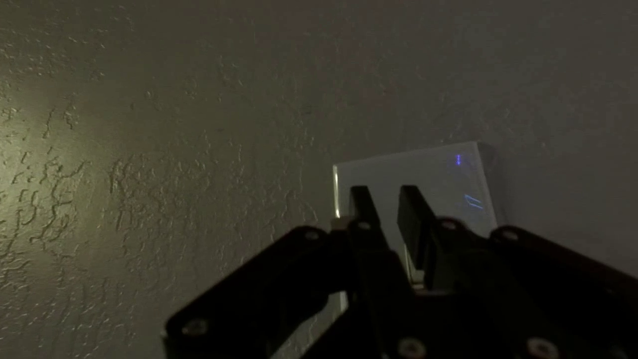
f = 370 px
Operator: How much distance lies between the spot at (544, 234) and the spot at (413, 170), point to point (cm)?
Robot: 6.9 cm
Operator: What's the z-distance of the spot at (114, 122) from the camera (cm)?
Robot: 30.1 cm
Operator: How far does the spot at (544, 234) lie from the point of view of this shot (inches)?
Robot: 6.8 in
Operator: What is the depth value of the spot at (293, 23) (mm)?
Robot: 276 mm
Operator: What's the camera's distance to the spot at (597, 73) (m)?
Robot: 0.192 m
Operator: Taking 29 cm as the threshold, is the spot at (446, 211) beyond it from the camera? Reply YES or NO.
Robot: NO
